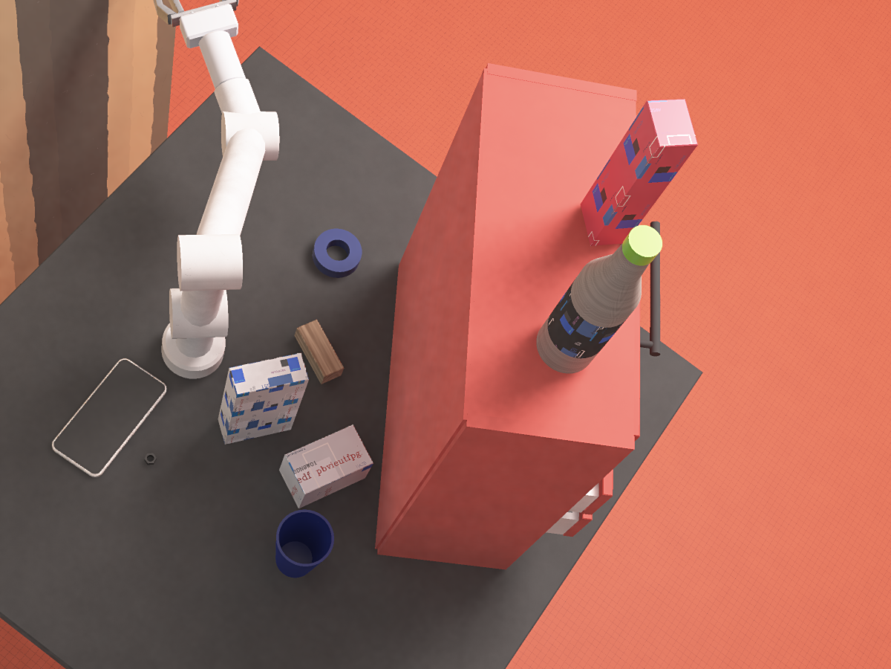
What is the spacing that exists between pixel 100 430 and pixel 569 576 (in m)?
1.31

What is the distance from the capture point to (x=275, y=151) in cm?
176.2

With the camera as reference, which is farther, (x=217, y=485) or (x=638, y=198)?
(x=217, y=485)

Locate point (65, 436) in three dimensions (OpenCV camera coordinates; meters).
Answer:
(-0.469, 0.126, 1.742)

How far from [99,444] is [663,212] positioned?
1.78 m

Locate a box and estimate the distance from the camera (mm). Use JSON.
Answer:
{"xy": [262, 398], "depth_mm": 1667}

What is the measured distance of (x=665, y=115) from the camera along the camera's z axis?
1.28m

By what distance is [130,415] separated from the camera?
5.806 ft

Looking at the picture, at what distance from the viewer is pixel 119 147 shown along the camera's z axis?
89.70 inches

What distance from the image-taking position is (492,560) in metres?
1.77

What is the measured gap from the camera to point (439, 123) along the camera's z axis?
3170 mm

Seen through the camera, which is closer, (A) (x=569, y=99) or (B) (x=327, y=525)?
(A) (x=569, y=99)

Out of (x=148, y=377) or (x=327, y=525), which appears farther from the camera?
(x=148, y=377)

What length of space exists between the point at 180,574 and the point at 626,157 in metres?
0.77

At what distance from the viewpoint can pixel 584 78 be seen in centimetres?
330.7

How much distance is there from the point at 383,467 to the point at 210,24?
0.60 m

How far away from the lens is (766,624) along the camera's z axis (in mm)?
2871

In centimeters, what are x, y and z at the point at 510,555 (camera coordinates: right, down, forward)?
(8.0, 27.3, 174.6)
